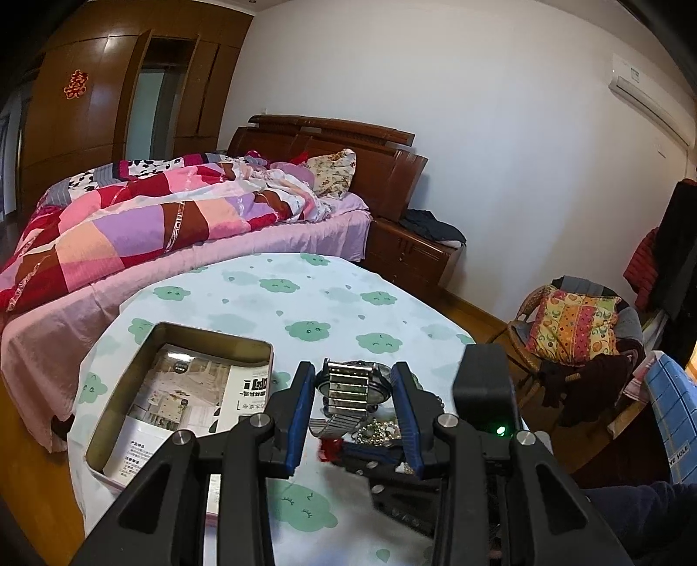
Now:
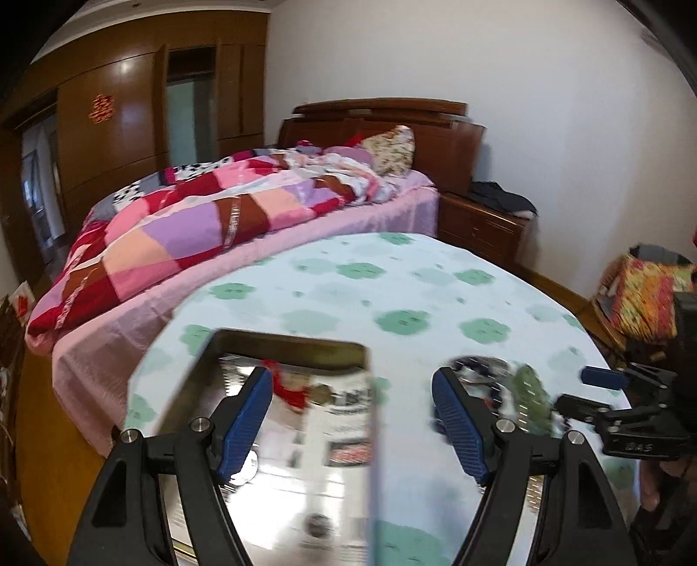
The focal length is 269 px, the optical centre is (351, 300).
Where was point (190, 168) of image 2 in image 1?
[143, 164]
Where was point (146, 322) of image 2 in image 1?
[90, 314]
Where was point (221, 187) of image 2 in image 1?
[169, 191]
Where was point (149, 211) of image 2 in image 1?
[101, 205]
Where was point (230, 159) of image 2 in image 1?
[181, 161]
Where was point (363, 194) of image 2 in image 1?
[299, 212]
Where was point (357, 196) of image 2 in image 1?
[293, 214]
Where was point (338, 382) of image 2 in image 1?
[250, 372]
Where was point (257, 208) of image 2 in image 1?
[199, 216]
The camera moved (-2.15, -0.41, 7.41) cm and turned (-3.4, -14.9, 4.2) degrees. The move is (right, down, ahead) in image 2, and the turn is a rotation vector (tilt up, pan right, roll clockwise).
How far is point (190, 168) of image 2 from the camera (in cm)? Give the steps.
Same point in image 1: (143, 164)
Lens distortion: too large to triangulate
Depth ≈ 156.1 cm
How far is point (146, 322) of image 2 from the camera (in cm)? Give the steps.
Same point in image 1: (90, 314)
Lens distortion: too large to triangulate
Depth ≈ 56.2 cm
